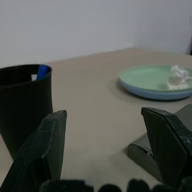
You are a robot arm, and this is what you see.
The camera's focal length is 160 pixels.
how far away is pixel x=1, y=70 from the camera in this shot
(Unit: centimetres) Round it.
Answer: approx. 19 centimetres
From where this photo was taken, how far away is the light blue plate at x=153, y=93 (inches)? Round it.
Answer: approx. 13 inches
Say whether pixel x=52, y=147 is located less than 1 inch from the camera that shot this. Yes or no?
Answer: no
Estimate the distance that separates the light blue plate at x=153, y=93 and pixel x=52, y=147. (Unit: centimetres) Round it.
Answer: approx. 29 centimetres
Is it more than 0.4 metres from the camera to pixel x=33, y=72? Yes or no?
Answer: no
